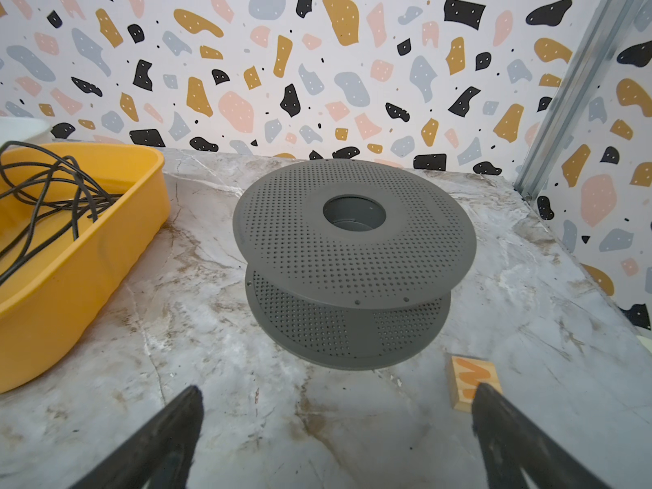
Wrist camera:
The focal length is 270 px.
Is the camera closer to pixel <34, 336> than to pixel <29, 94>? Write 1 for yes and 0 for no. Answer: 1
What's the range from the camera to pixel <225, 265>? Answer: 10.9 inches
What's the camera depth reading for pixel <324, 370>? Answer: 7.9 inches
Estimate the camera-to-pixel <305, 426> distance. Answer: 6.9 inches
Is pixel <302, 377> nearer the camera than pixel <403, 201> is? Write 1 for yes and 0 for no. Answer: 1
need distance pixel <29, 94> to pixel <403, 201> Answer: 24.9 inches
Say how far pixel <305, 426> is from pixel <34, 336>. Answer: 6.7 inches
